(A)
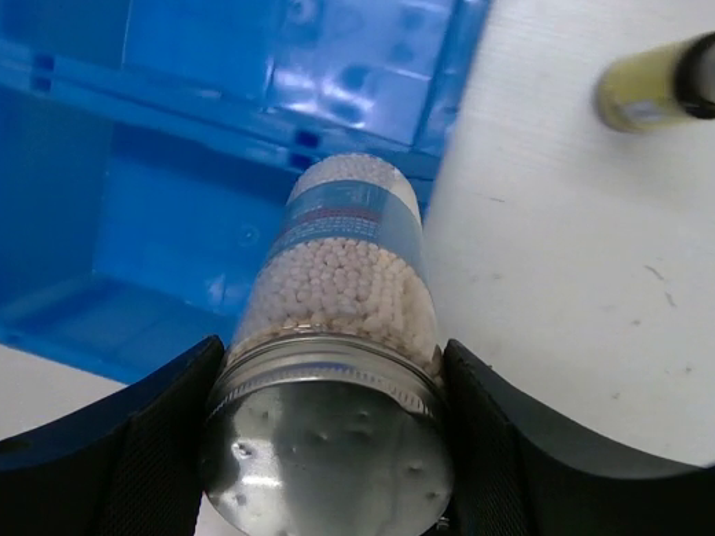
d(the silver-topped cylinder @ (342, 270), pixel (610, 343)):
0.301 m.
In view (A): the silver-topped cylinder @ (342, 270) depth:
0.136 m.
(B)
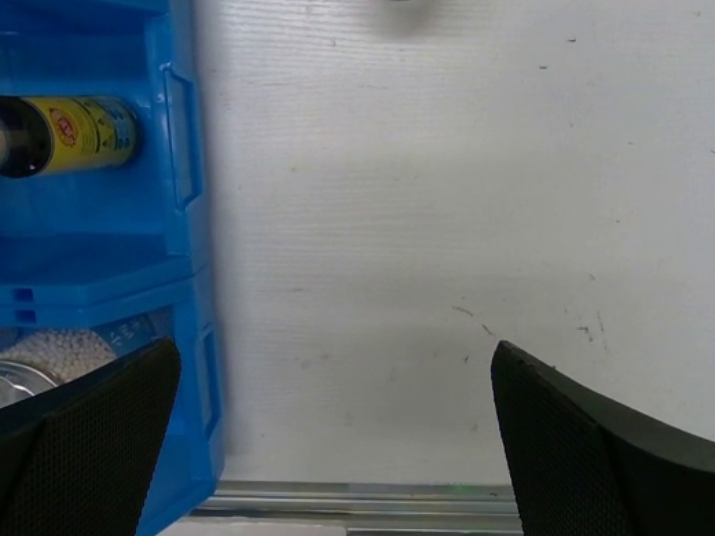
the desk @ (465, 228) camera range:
0.358 m.
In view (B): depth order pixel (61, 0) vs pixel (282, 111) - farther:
Pixel (282, 111).
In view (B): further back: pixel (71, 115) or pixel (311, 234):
Pixel (311, 234).
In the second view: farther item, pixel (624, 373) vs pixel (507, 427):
Pixel (624, 373).
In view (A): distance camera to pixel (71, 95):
0.266 m.
